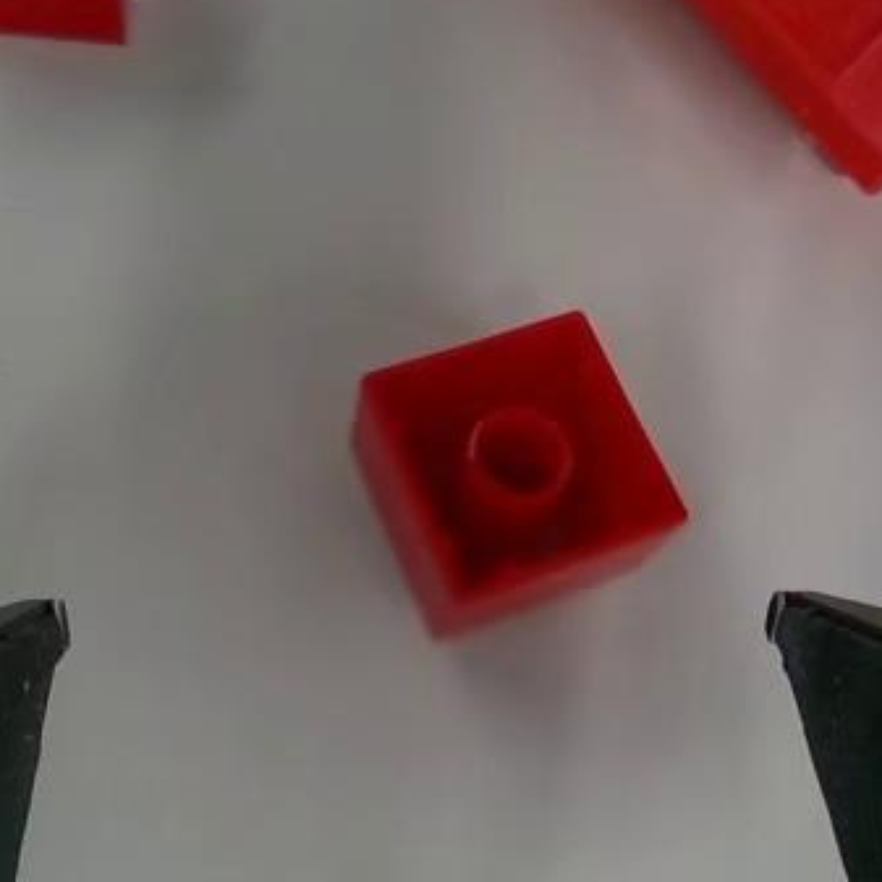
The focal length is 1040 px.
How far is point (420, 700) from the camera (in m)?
0.14
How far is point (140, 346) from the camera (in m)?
0.15
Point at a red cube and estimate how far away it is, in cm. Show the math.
Pixel: (522, 488)
Edges: (382, 521), (635, 413)
Apparent span = sqrt((635 - 382)^2 + (521 - 413)^2) = 275 px
Actual span: about 3.6 cm
Depth = focal length * actual span / apparent span = 1040 * 3.6 / 275 = 13.6 cm
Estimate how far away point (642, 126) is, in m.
0.17
